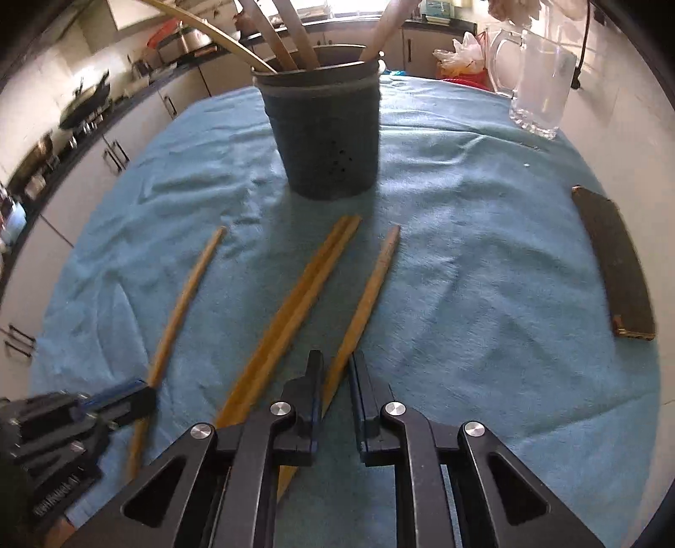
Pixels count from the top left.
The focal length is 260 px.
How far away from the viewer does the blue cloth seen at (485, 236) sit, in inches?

The blue cloth seen at (485, 236) sits 6.0 inches from the camera.

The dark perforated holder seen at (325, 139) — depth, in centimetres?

The dark perforated holder seen at (325, 139) lies at roughly 13.5 centimetres from the camera.

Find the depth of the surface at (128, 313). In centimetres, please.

The distance from the camera to the surface at (128, 313) is 16.0 centimetres.

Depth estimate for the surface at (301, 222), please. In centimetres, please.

The distance from the camera to the surface at (301, 222) is 17.6 centimetres.

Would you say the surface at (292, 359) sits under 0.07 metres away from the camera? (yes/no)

No.

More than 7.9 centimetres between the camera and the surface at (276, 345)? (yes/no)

Yes.

